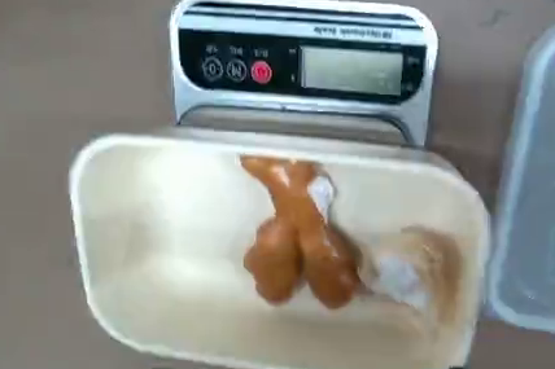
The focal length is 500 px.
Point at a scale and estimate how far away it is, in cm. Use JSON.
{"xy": [265, 65], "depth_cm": 27.9}
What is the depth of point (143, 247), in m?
0.294
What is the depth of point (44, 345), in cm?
40.6
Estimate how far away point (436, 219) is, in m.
0.265
